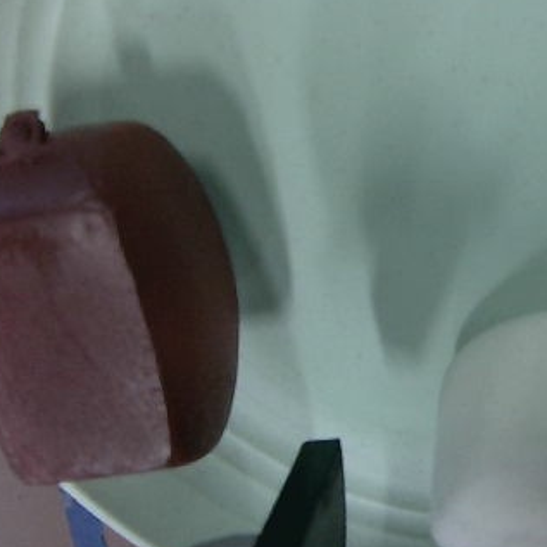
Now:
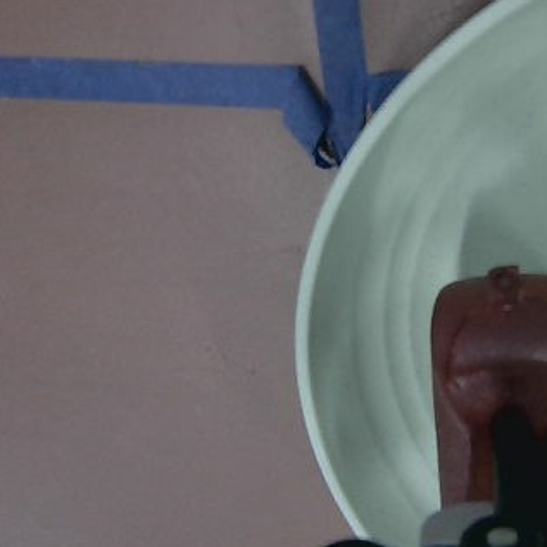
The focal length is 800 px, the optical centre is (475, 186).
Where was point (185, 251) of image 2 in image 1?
out of view
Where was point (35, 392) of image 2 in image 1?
out of view
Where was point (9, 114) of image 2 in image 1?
out of view
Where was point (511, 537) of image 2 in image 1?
on the gripper
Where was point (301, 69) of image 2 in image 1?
out of view
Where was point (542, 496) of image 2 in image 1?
on the gripper
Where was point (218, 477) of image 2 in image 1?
out of view
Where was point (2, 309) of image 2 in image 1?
out of view
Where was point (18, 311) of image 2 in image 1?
out of view
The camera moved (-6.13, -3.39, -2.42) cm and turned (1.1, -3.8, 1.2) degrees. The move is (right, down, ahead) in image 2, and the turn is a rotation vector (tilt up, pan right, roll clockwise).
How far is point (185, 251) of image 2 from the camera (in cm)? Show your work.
In image 1: out of view, so can't triangulate
Depth by eye ≈ 19.5 cm
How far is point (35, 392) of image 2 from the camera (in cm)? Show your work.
In image 1: out of view, so can't triangulate
Depth by eye ≈ 22.5 cm
